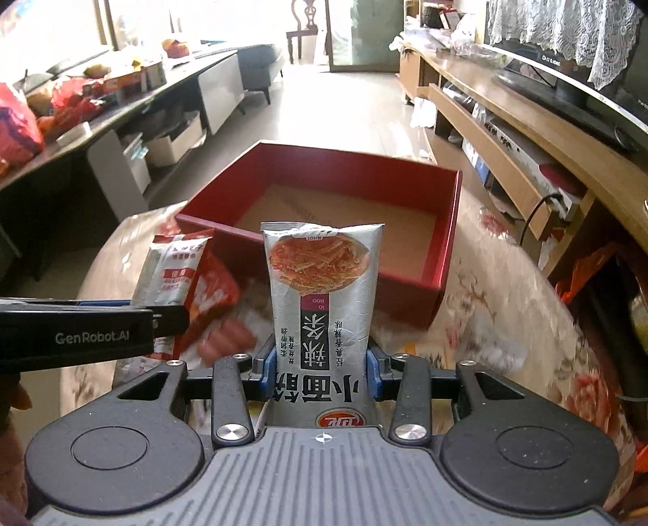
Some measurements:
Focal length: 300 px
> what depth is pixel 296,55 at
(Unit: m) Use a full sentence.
The depth of pixel 296,55 is 2.823 m.
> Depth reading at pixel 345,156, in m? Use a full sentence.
From where the picture was taken, pixel 345,156 is about 0.361 m away.
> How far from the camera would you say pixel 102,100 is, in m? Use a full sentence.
Looking through the camera, pixel 102,100 is about 0.642 m away.
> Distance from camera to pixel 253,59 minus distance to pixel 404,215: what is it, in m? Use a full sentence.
Pixel 253,59 is farther from the camera than pixel 404,215 by 0.992 m.
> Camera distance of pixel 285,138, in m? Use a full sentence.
Looking through the camera, pixel 285,138 is about 1.253 m away.
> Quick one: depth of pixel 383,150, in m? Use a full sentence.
Pixel 383,150 sits 1.118 m from the camera.
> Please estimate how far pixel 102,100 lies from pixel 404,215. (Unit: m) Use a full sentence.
distance from pixel 102,100 to pixel 404,215 is roughly 0.968 m
